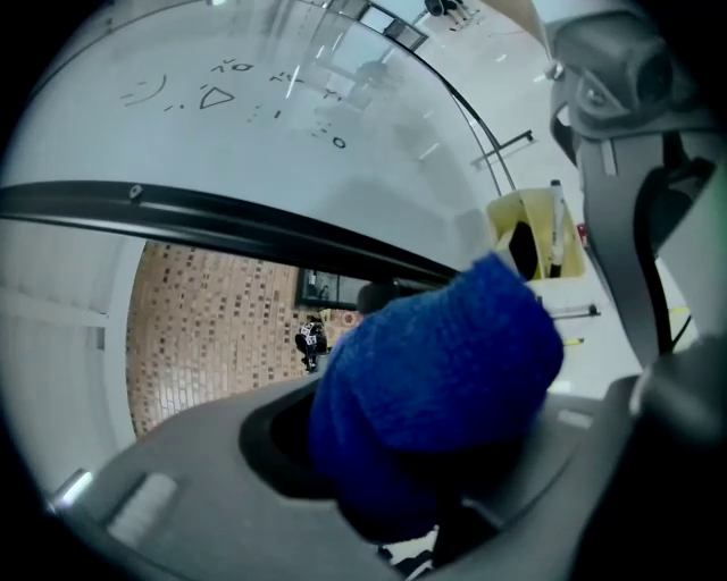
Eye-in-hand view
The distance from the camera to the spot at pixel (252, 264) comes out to 1130 millimeters.
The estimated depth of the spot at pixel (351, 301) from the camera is 1115 millimeters.
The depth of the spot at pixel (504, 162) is 825 millimeters.
